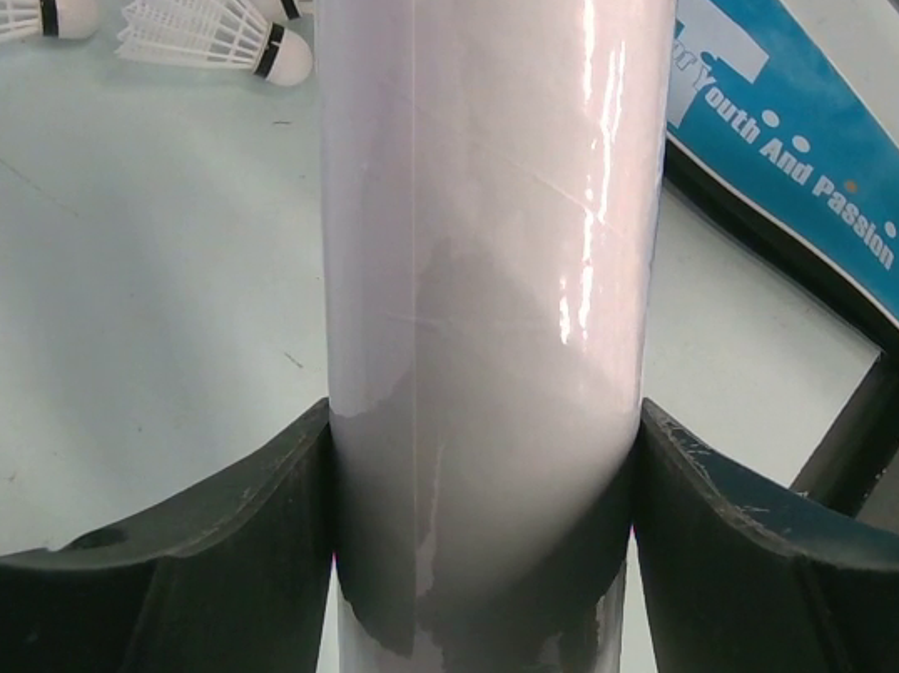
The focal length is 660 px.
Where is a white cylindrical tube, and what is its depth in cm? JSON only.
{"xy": [495, 49], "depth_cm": 9.4}
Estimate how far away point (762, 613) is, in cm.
6.7
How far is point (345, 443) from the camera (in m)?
0.115
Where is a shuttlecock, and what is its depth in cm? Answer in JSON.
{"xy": [189, 19], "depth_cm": 28.3}
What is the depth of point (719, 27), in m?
0.401
